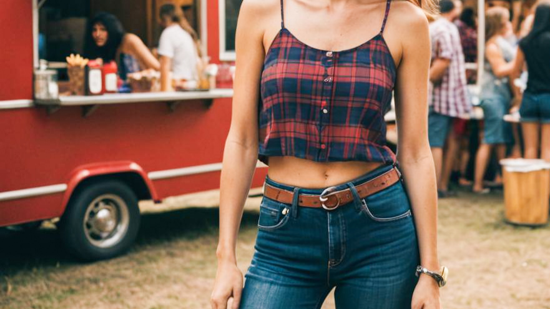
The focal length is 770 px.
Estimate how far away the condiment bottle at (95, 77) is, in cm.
598.8
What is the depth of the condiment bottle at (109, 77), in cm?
613.7
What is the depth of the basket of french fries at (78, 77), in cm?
600.4
